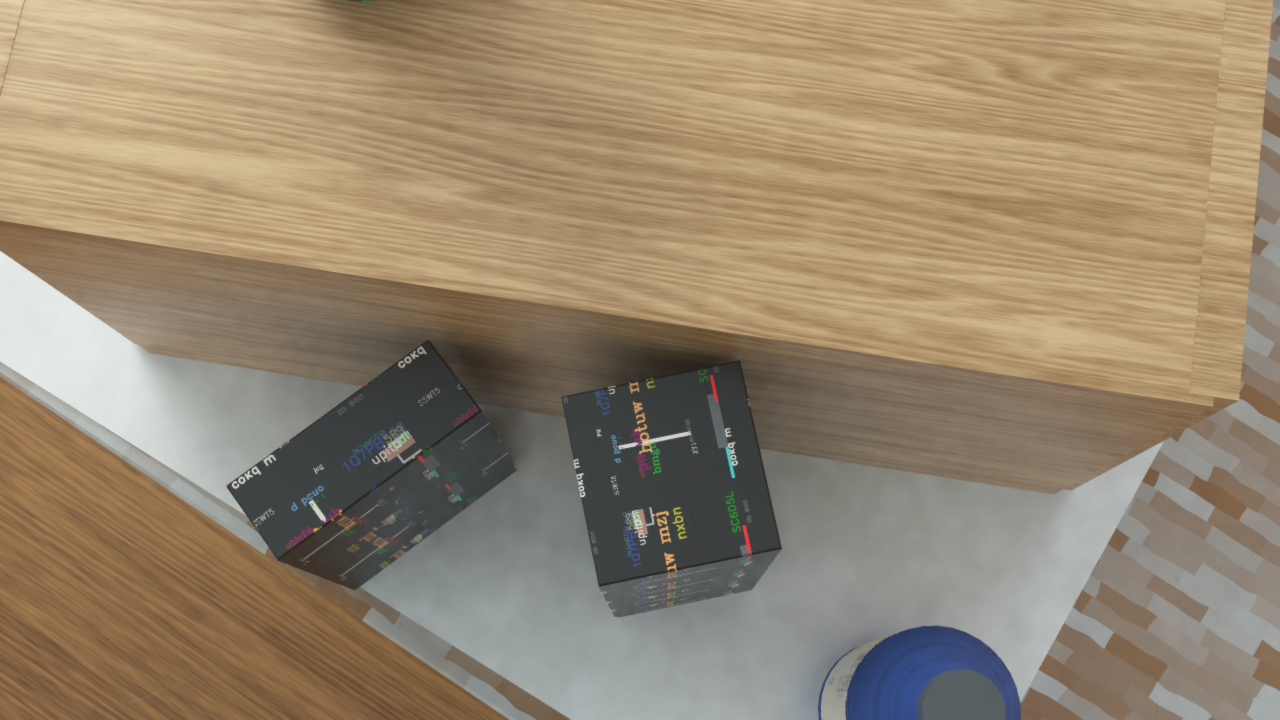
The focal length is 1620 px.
What's the additional depth of the surface at (173, 581) compared with the box at (672, 488)? (Unit: inches) Just the number.
=> 36.9
What's the spatial distance between the surface at (94, 302) and the box at (672, 488)? (Unit: inches) Just the number.
=> 11.4
The surface at (94, 302) is less than 70 in from camera, true?
=> Yes
Guess how far the surface at (888, 647) is from the lens. (Unit: inches) Just the number.
=> 25.5
Which is farther out, the surface at (311, 328) or the surface at (1208, 273)?
=> surface at (311, 328)
